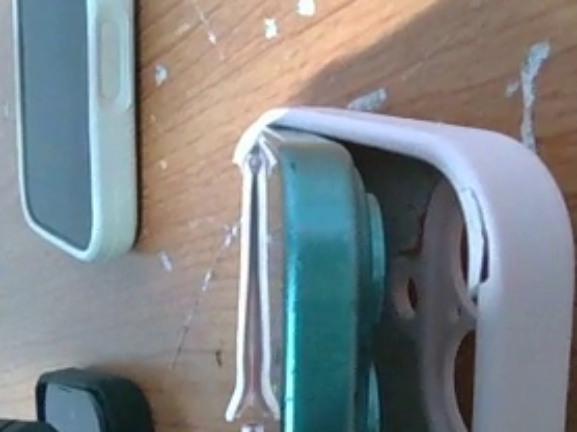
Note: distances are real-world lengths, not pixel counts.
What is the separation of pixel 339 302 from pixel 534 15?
0.162 feet

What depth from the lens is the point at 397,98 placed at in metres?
0.126

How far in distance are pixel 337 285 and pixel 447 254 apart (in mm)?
38

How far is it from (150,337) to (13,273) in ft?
0.472

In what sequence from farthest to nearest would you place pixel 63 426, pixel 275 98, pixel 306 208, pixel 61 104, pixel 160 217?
pixel 63 426 > pixel 61 104 > pixel 160 217 > pixel 275 98 > pixel 306 208

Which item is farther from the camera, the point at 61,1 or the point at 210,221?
the point at 61,1

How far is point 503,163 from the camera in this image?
89mm

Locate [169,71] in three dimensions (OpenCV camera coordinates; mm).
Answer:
(-28, -34, 196)

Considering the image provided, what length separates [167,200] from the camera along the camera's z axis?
0.662ft

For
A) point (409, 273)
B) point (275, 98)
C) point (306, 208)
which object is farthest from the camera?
point (275, 98)

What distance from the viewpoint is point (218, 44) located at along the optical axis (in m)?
0.174

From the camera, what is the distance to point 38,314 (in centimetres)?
31.0

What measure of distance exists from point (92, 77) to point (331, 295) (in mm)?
142

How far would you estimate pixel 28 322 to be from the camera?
0.325 meters

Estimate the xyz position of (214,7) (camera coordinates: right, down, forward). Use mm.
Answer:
(-16, -44, 174)

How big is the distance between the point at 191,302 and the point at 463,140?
113 mm

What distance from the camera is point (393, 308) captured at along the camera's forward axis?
0.120 meters

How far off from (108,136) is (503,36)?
122 mm

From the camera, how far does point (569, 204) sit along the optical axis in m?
0.100

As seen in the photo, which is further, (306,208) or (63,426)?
(63,426)

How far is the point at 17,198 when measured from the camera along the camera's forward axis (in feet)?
1.057

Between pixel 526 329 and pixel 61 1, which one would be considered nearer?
pixel 526 329

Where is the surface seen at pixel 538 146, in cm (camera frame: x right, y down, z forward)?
(3.2, -0.9, 10.4)
